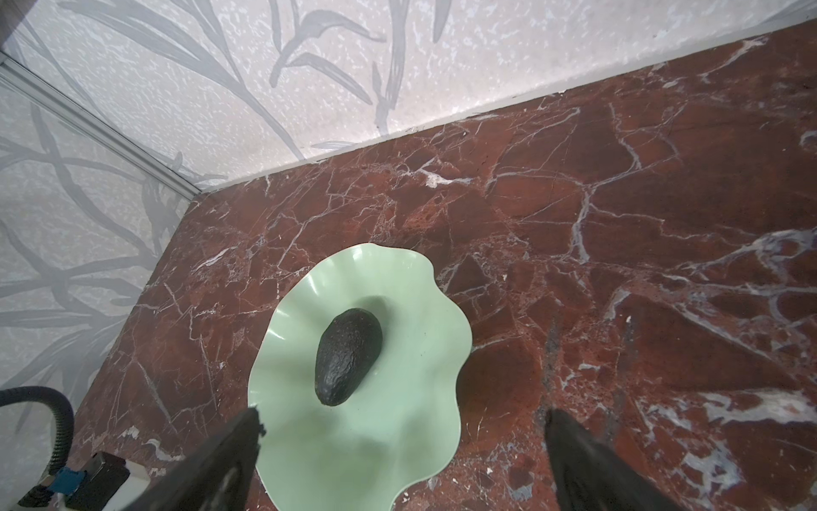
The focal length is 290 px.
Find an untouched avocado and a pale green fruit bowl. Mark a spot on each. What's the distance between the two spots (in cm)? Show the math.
Untouched avocado: pixel (350, 345), depth ≈ 27.4 cm
Pale green fruit bowl: pixel (341, 456), depth ≈ 26.3 cm
Gap across the image ≈ 9.2 cm
Depth gap = 27.4 − 26.3 = 1.1 cm
Distance = √(gap across the image² + depth gap²) = √(9.2² + 1.1²) = 9.3 cm
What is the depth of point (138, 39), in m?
0.456
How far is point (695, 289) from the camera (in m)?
0.223
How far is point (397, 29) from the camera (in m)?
0.380
